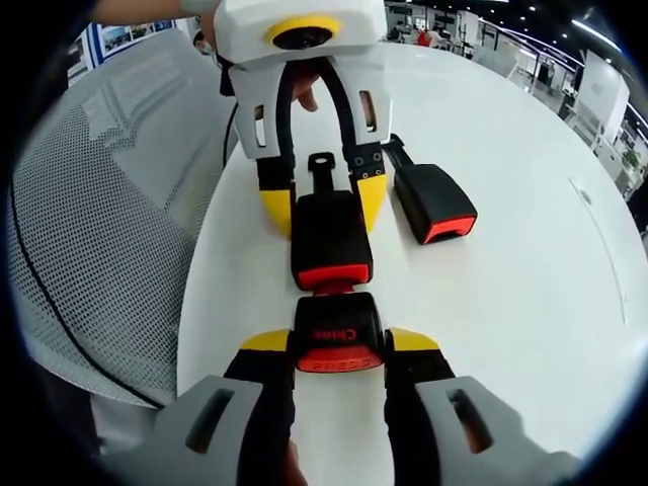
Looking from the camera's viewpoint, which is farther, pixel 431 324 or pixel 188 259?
pixel 188 259

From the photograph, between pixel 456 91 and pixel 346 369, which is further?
pixel 456 91

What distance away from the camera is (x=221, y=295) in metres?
0.152

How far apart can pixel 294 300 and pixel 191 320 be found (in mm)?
91

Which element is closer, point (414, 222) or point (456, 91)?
point (414, 222)

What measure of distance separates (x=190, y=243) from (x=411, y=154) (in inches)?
10.71

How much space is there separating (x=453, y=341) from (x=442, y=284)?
4.5 cm

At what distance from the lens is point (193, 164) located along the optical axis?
21.8 centimetres

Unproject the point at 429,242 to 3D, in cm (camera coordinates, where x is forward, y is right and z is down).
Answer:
(16.0, 7.9, 0.1)

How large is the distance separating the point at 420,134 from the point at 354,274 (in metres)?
0.240

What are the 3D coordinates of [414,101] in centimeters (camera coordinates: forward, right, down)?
(32.4, 15.8, -26.5)

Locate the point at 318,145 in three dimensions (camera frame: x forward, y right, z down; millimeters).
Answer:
(248, -17, -119)

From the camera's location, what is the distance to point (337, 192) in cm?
16.3

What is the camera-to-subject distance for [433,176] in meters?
0.165

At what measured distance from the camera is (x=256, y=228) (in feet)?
0.606

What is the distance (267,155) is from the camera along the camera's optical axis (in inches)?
4.82

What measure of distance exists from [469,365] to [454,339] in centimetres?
2.5

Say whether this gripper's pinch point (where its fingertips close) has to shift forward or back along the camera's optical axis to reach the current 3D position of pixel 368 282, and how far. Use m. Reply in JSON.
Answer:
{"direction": "forward", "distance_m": 0.026}

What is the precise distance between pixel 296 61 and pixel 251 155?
0.226 feet

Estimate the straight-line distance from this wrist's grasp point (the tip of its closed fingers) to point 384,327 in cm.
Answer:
3.2

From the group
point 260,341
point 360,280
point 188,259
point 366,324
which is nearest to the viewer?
point 260,341

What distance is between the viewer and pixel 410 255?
16.1cm

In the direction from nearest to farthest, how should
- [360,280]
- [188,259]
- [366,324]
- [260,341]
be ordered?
1. [260,341]
2. [366,324]
3. [360,280]
4. [188,259]

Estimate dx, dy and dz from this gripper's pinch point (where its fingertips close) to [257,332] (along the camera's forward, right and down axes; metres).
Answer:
(0.010, -0.056, 0.003)

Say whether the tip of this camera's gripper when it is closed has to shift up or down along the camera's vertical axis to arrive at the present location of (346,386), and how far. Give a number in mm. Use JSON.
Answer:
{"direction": "down", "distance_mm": 31}

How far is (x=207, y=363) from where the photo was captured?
0.121 meters

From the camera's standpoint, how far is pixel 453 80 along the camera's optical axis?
434mm
